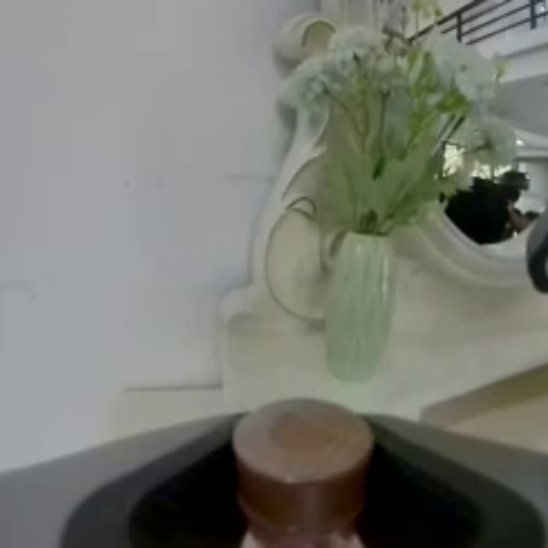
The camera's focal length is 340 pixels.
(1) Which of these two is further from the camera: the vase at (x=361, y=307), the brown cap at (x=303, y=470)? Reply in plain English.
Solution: Measured from the camera, the farther of the vase at (x=361, y=307) and the brown cap at (x=303, y=470) is the vase.
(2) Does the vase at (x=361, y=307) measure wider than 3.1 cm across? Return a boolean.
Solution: true
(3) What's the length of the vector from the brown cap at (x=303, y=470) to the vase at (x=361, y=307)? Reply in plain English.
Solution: The brown cap at (x=303, y=470) and the vase at (x=361, y=307) are 19.9 cm apart.
